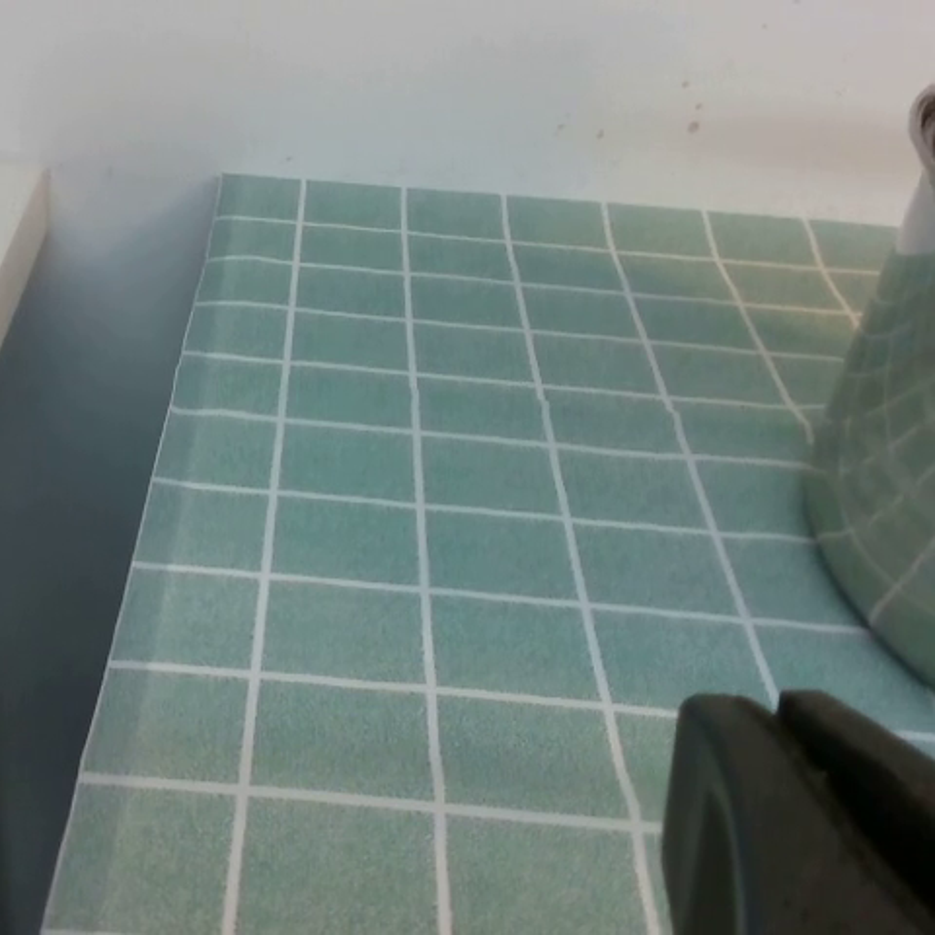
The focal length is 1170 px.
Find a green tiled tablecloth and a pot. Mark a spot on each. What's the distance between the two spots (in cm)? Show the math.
Green tiled tablecloth: pixel (468, 489), depth ≈ 41.3 cm
Pot: pixel (887, 470), depth ≈ 35.3 cm
Difference in the image plane ≈ 11.6 cm
Depth difference = 41.3 - 35.3 = 6.0 cm
Straight-line distance = √(difference in the image plane² + depth difference²) = √(11.6² + 6.0²) = 13.1 cm
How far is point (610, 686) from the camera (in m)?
0.347
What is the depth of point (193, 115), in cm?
57.1
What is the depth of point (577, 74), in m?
0.552
